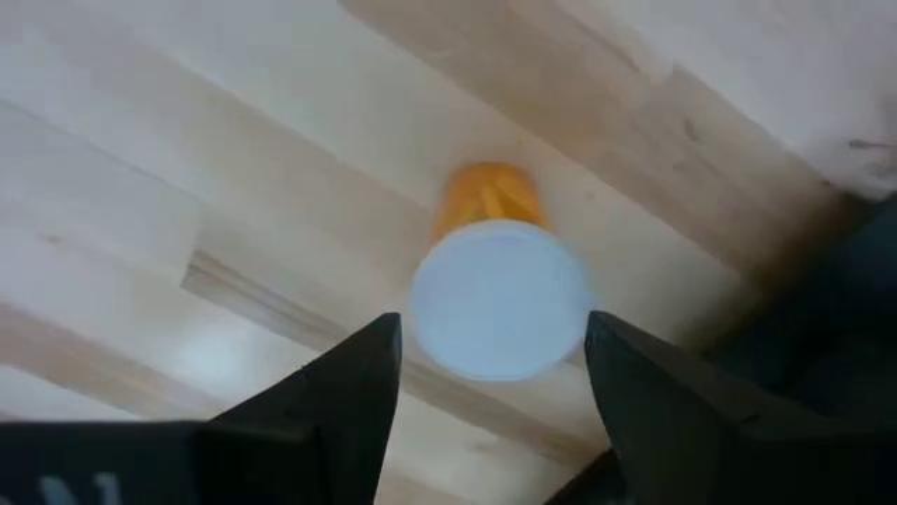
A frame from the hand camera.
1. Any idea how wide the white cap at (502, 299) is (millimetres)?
43 millimetres
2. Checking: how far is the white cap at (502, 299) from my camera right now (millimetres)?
109 millimetres
